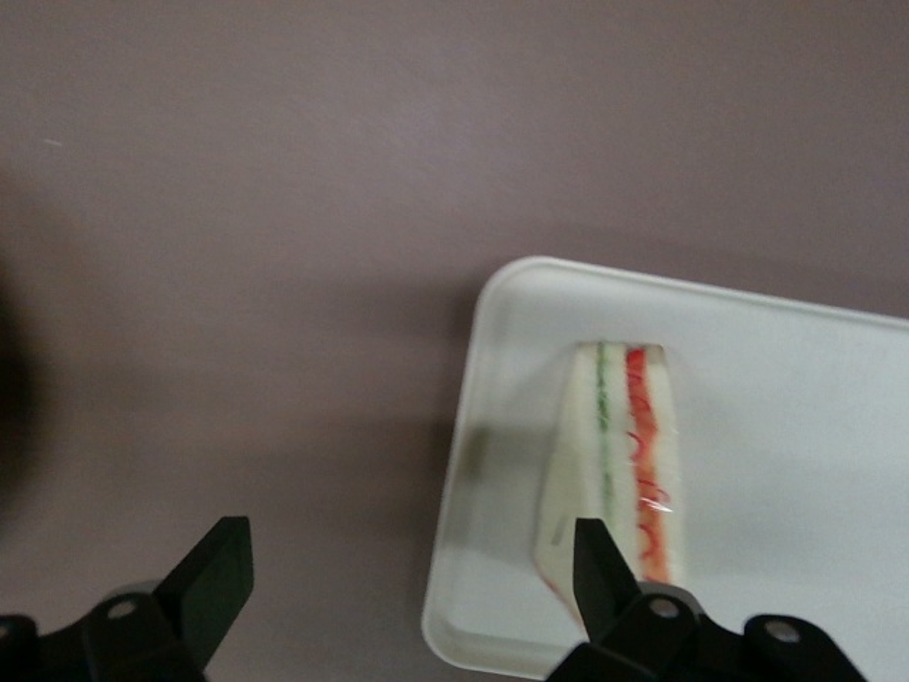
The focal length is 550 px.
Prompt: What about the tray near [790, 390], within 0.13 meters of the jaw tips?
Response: no

